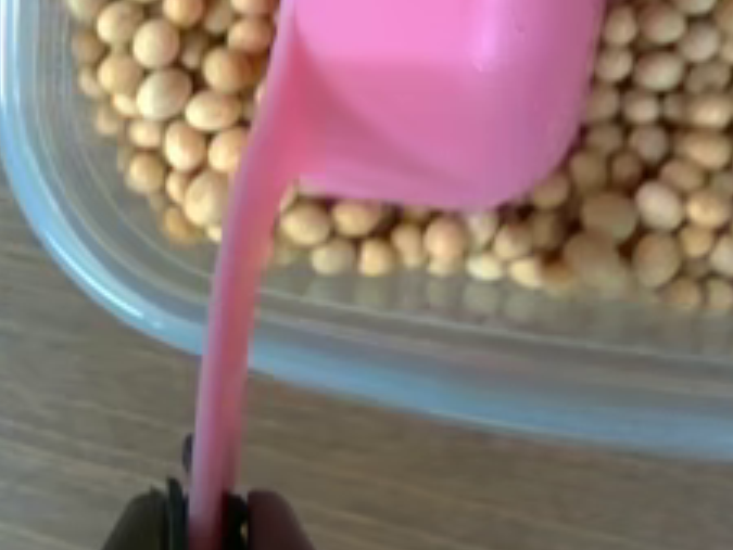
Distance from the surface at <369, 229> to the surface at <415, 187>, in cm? 2.6 cm
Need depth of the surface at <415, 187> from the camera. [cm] 13.4 cm
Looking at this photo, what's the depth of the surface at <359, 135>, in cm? 12.7 cm
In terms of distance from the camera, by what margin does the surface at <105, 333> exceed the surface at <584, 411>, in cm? 7.7 cm
